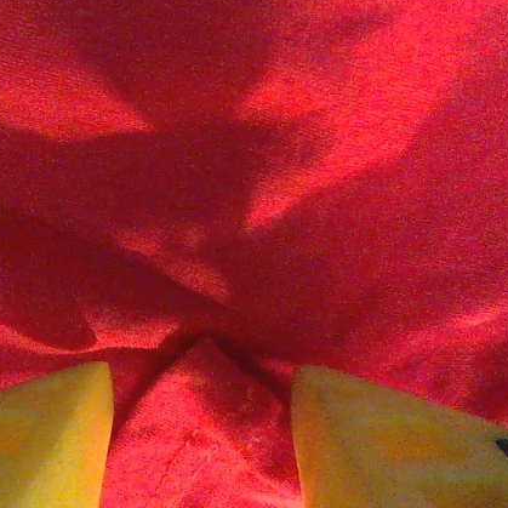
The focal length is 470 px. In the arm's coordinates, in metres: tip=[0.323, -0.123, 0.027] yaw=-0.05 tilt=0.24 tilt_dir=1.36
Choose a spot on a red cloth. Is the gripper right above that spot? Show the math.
Red cloth: pixel (116, 144)
Where the gripper would land: (199, 371)
Gap right in the image: about -0.016 m
Gap up in the image: about 0.047 m
Image right, in the arm's axes = (cos(yaw), sin(yaw)) = (cos(-0.05), sin(-0.05)) = (0.999, -0.050)
Image up, in the arm's axes = (-sin(yaw), cos(yaw)) = (0.050, 0.999)
Move = gap right * image right + gap up * image up = -0.016 * (0.999, -0.050) + 0.047 * (0.050, 0.999) = (-0.014, 0.048) m
Goal = tip + move = (0.323, -0.123) + (-0.014, 0.048) = (0.309, -0.075) m
Length of the move = sqrt((-0.014)^2 + 0.048^2) = 0.050 m
Lined up (within 0.02 m)? 0.050 >= 0.02, so no
